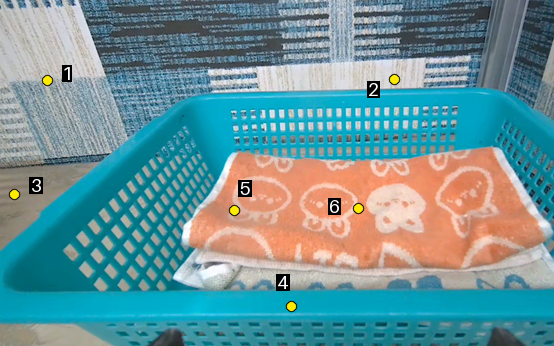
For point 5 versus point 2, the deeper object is point 2.
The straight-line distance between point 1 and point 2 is 50.0 centimetres.
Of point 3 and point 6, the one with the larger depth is point 3.
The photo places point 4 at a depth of 12.8 centimetres.
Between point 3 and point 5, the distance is 34.7 centimetres.
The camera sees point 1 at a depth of 50.8 centimetres.
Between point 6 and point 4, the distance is 15.2 centimetres.
